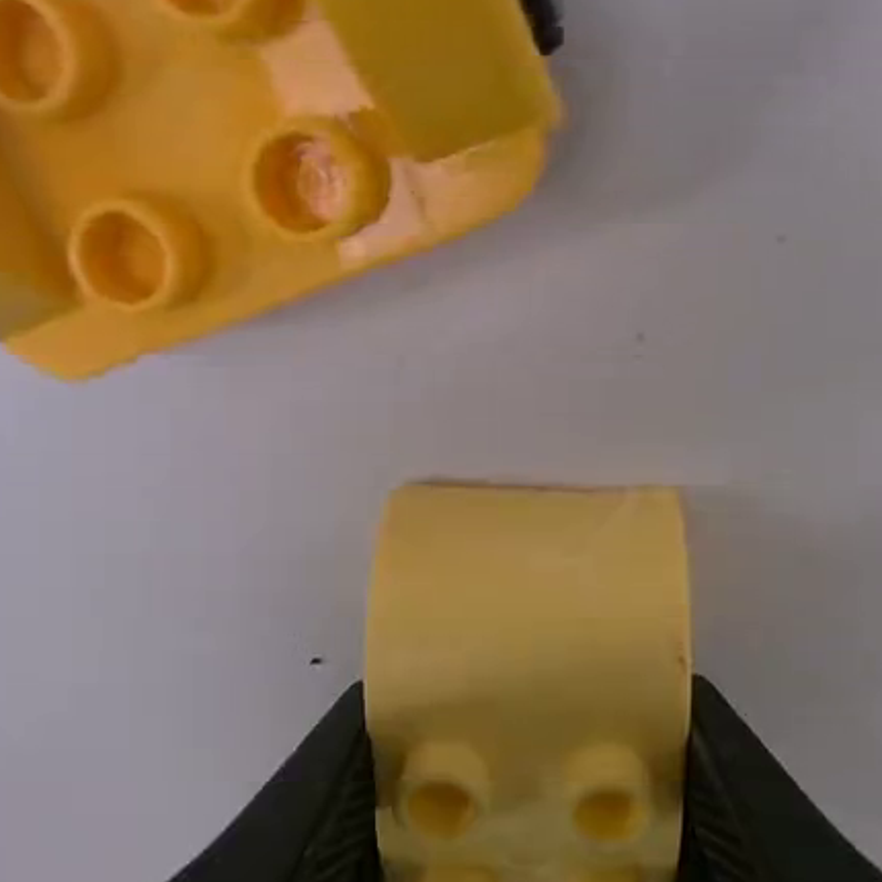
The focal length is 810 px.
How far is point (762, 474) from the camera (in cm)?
8.7
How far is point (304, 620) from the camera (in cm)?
9.9
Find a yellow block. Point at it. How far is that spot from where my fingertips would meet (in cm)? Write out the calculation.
Where the fingertips would meet: pixel (539, 725), depth ~ 9.5 cm
Yellow block: pixel (528, 620), depth ~ 7.8 cm
Forward = object depth - fingertip depth = 7.8 - 9.5 = -1.7 cm
Right of the fingertips ~ -0.1 cm
Down from the fingertips ~ -1.6 cm
Straight-line distance = sqrt(forward**2 + right**2 + down**2) = sqrt((-1.7)**2 + (-0.1)**2 + (-1.6)**2) = 2.3 cm
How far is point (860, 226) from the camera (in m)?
0.08
